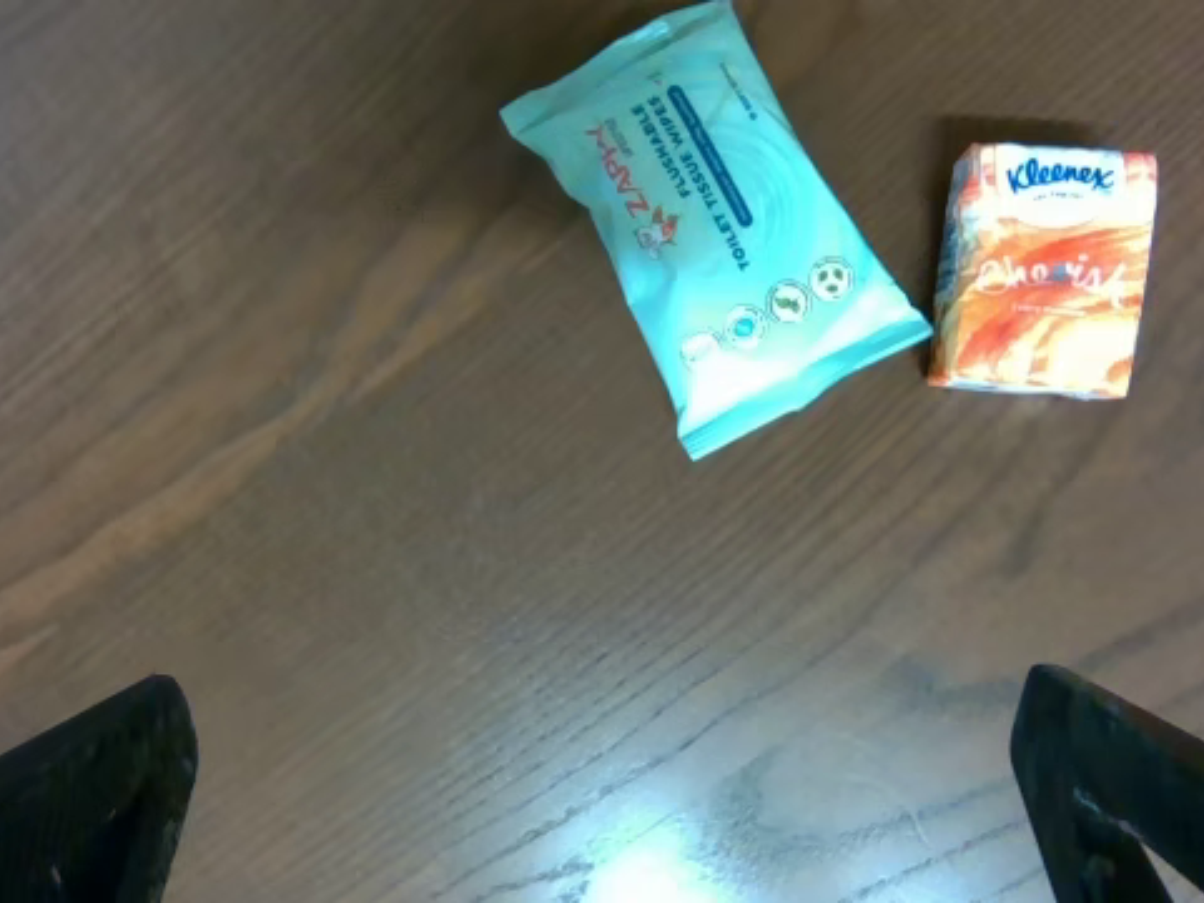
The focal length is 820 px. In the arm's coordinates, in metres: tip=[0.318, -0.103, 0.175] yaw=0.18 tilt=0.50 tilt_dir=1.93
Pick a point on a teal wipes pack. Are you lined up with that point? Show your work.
Teal wipes pack: pixel (766, 302)
Going straight down, the gripper lands at: (644, 585)
Error right in the picture ≈ 0.038 m
Error up in the picture ≈ 0.091 m
Picture right, in the arm's axes = (cos(yaw), sin(yaw)) = (cos(0.18), sin(0.18)) = (0.984, 0.179)
Picture up, in the arm's axes = (-sin(yaw), cos(yaw)) = (-0.179, 0.984)
Move = error right * picture right + error up * picture up = 0.038 * (0.984, 0.179) + 0.091 * (-0.179, 0.984) = (0.021, 0.096) m
Goal = tip + move = (0.318, -0.103) + (0.021, 0.096) = (0.339, -0.007) m
Distance to move = sqrt(0.021^2 + 0.096^2) = 0.098 m
Lined up (within 0.02 m)? 0.098 >= 0.02, so no
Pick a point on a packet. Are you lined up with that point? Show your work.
Packet: pixel (1052, 204)
Going straight down, the gripper lands at: (644, 585)
Error right in the picture ≈ 0.121 m
Error up in the picture ≈ 0.117 m
Picture right, in the arm's axes = (cos(yaw), sin(yaw)) = (cos(0.18), sin(0.18)) = (0.984, 0.179)
Picture up, in the arm's axes = (-sin(yaw), cos(yaw)) = (-0.179, 0.984)
Move = error right * picture right + error up * picture up = 0.121 * (0.984, 0.179) + 0.117 * (-0.179, 0.984) = (0.098, 0.137) m
Goal = tip + move = (0.318, -0.103) + (0.098, 0.137) = (0.416, 0.034) m
Distance to move = sqrt(0.098^2 + 0.137^2) = 0.168 m
Lined up (within 0.02 m)? 0.168 >= 0.02, so no
